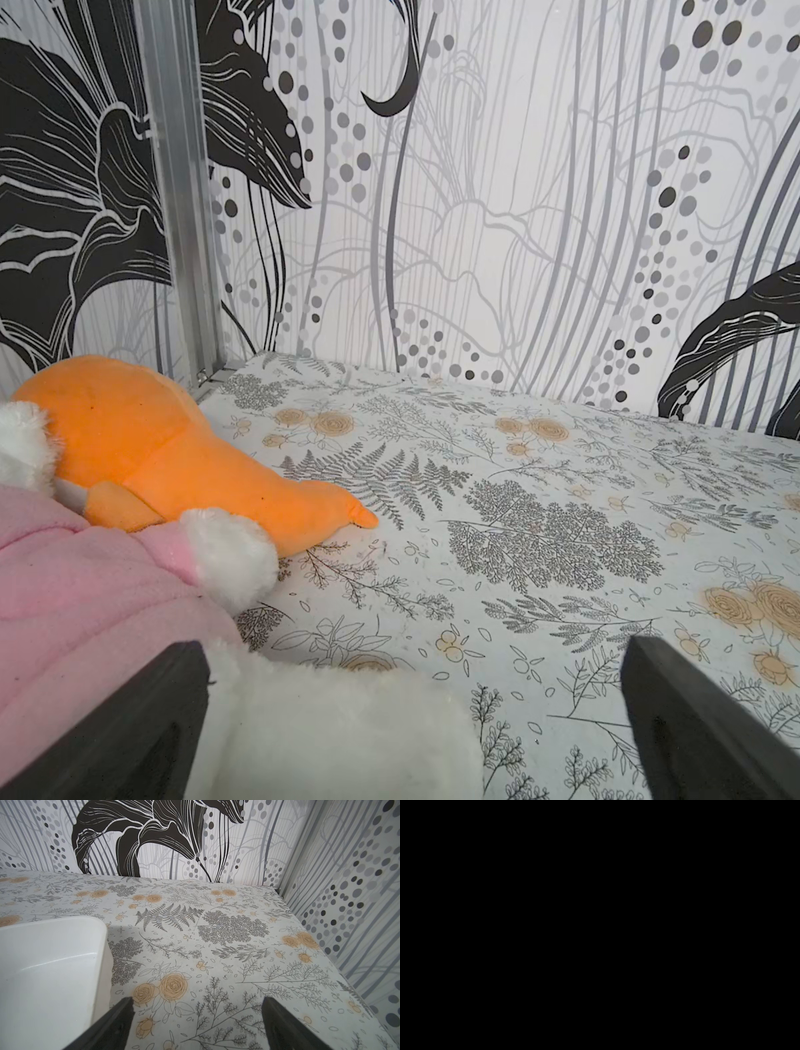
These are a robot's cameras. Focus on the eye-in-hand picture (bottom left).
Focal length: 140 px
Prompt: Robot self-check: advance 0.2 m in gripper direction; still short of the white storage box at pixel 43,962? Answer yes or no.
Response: No.

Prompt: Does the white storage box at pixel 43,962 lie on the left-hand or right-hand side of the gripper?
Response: left

